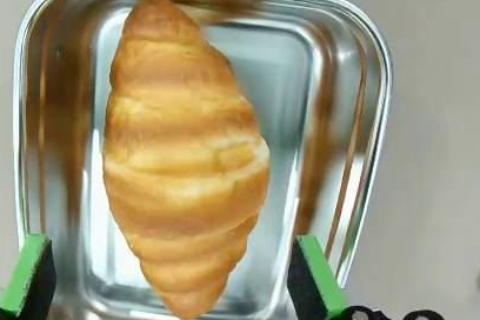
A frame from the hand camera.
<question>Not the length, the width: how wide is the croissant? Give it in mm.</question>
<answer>66 millimeters</answer>
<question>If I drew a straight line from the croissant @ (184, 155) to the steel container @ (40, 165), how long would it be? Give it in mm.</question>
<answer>57 millimeters</answer>
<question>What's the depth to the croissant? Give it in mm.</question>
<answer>156 millimeters</answer>
